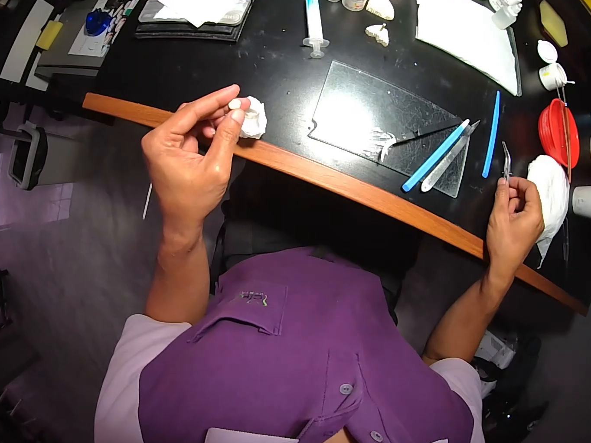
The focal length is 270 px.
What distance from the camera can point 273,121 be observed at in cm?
28.1

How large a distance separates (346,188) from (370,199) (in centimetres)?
3.1

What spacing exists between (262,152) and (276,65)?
0.109 meters

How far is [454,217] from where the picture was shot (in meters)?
0.297

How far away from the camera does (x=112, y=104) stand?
0.864 feet

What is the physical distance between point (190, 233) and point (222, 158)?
7.7 centimetres

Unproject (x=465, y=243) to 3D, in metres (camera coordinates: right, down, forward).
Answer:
(0.224, 0.029, 0.296)

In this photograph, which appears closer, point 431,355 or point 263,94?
point 263,94

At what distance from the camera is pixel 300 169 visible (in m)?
0.285

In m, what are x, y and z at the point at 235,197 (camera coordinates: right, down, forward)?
(-0.129, -0.053, 0.570)

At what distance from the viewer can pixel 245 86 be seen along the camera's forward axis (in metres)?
0.274

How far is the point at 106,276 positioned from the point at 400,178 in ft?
4.721

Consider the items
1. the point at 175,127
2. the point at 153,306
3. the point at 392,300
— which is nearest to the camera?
the point at 175,127

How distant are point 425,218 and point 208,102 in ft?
0.867

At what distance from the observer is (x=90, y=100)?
262mm

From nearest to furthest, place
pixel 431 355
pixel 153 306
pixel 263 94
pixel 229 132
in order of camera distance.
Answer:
1. pixel 229 132
2. pixel 263 94
3. pixel 153 306
4. pixel 431 355

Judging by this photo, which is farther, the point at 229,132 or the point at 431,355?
the point at 431,355

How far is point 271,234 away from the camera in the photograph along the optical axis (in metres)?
0.538

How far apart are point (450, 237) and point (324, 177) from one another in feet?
0.588

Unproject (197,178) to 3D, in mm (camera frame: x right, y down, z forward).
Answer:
(-79, -35, 203)

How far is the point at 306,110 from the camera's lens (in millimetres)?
280

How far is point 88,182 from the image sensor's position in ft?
3.237

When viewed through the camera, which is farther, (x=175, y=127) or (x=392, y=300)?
(x=392, y=300)
